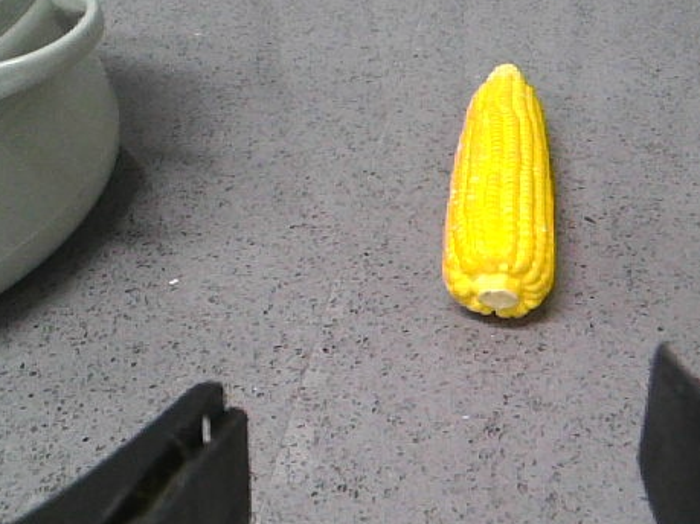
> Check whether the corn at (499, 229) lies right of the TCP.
yes
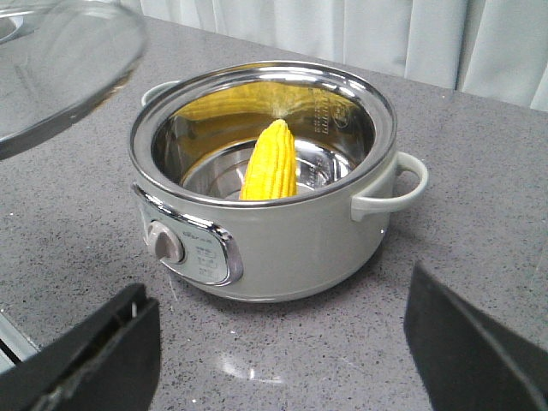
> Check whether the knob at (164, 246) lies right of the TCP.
no
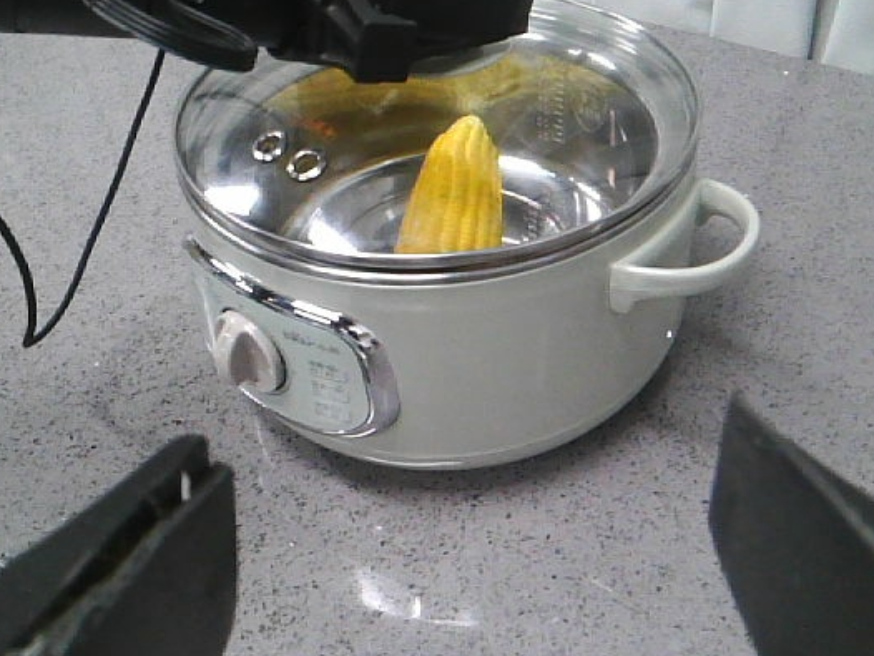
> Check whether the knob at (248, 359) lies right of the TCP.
no
